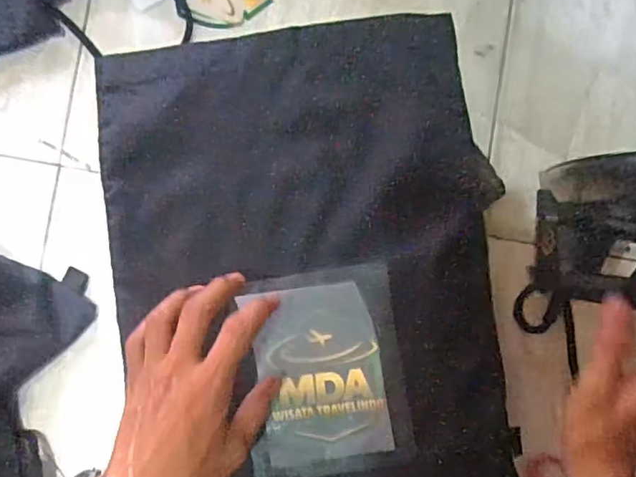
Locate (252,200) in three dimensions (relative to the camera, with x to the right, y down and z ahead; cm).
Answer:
(-5.2, -2.6, 44.0)

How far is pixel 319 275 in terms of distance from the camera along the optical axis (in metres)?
0.431

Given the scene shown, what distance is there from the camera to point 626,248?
0.405 meters

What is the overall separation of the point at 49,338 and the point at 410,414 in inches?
12.64

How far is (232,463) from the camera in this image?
0.337 meters

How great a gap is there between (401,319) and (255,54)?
23.3 centimetres

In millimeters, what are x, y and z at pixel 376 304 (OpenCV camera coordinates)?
(44, 53, 428)

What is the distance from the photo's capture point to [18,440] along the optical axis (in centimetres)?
46.2

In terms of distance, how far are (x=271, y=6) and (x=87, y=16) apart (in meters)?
0.169

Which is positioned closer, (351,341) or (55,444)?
(351,341)

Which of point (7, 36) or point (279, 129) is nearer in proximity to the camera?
point (279, 129)

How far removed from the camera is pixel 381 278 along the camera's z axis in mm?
430

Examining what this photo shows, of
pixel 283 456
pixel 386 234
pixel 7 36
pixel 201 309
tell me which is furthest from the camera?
pixel 7 36

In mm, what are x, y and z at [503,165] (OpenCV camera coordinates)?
(171, -62, 545)

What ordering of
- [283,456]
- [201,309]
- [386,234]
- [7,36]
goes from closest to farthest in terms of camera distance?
1. [201,309]
2. [283,456]
3. [386,234]
4. [7,36]

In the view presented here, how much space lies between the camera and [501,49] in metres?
0.568

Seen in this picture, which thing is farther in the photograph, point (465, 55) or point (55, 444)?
point (465, 55)

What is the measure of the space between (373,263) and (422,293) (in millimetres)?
44

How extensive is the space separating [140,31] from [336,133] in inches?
9.05

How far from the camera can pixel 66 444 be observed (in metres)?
0.470

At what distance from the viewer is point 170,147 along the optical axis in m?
0.441

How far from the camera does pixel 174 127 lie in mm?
444

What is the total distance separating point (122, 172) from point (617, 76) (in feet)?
1.483
